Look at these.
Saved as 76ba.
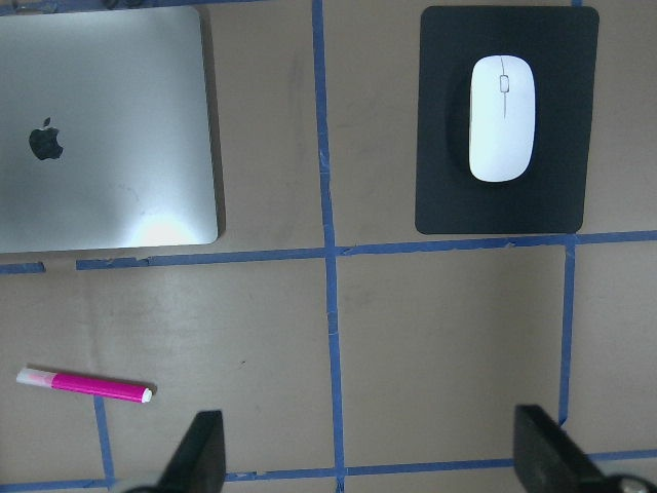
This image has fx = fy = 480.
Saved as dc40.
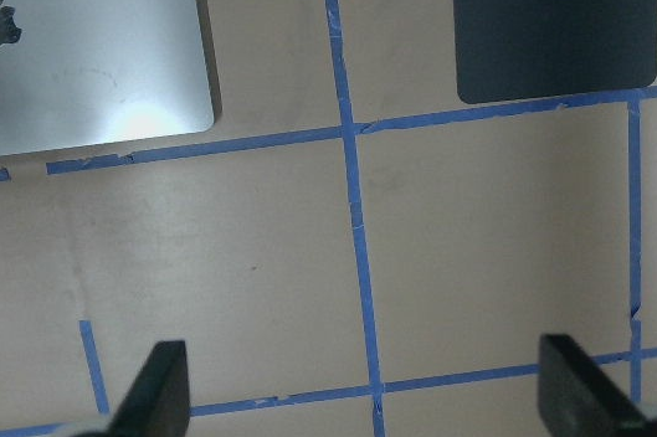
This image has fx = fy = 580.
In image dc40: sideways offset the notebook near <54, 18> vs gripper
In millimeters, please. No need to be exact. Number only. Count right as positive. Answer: -218
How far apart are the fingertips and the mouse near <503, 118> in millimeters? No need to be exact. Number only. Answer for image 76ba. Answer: 350
